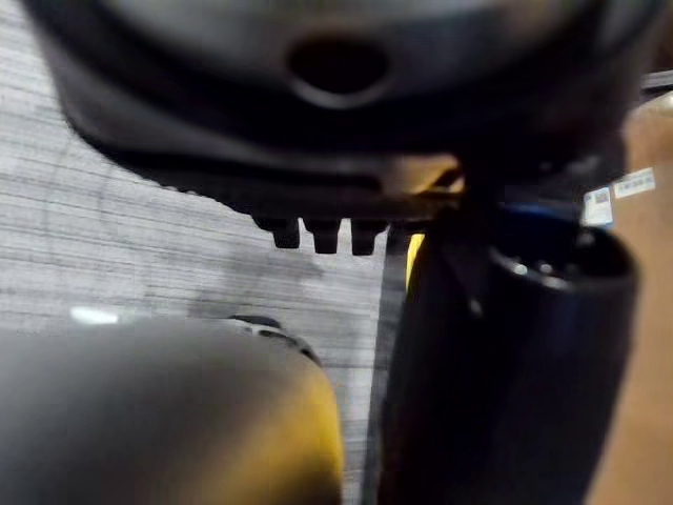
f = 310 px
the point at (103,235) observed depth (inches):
19
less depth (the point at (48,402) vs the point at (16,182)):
point at (48,402)
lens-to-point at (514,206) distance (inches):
2
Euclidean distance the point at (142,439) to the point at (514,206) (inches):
5
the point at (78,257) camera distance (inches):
19
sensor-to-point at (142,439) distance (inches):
4
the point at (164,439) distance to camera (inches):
4
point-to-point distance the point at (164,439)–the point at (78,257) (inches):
21
